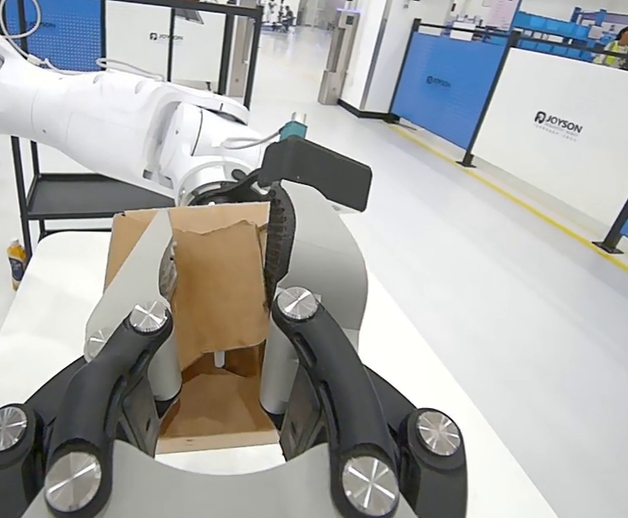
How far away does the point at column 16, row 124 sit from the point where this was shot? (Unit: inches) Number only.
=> 14.4
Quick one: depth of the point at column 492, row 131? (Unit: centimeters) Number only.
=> 354.8
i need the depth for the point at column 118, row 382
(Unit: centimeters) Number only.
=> 7.2
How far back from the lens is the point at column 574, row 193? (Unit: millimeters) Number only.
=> 3034
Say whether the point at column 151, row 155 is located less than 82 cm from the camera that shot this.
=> yes
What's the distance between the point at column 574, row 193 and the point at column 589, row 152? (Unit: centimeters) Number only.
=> 29.4
